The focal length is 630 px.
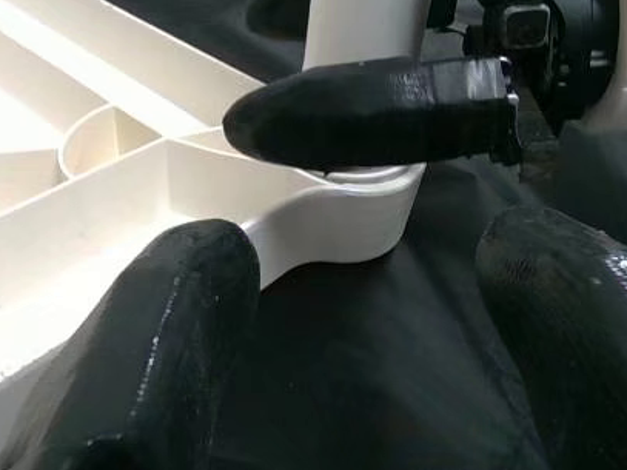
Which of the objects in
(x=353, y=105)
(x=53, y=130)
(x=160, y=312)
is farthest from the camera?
(x=53, y=130)

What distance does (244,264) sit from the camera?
9.2 cm

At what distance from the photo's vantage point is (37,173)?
197 mm

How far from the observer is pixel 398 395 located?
6.82 inches

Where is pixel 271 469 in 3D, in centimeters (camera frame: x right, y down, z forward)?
(-1.0, 5.6, 15.4)

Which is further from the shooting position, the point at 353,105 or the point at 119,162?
the point at 119,162

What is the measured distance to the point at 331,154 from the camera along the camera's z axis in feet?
0.42

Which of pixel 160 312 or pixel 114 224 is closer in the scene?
pixel 160 312

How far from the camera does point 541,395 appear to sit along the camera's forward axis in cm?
7.7

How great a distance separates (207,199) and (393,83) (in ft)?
0.30

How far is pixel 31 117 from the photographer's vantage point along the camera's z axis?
0.839 feet

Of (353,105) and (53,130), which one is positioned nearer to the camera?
(353,105)

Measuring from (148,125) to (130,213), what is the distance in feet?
0.11

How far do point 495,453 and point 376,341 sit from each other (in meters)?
0.04

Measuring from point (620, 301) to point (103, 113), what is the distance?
0.18 metres

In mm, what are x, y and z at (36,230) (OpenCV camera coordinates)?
(-75, -1, 170)

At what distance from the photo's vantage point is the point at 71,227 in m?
0.18

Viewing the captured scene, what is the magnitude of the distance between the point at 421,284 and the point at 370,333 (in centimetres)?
2.9

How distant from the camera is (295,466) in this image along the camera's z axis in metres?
0.15

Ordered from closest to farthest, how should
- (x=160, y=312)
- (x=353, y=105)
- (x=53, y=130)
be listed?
(x=160, y=312), (x=353, y=105), (x=53, y=130)

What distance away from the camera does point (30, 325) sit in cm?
16.9

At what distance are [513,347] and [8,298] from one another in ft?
0.46

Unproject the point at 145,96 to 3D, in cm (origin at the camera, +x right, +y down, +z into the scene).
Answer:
(-7.1, -5.9, 26.0)
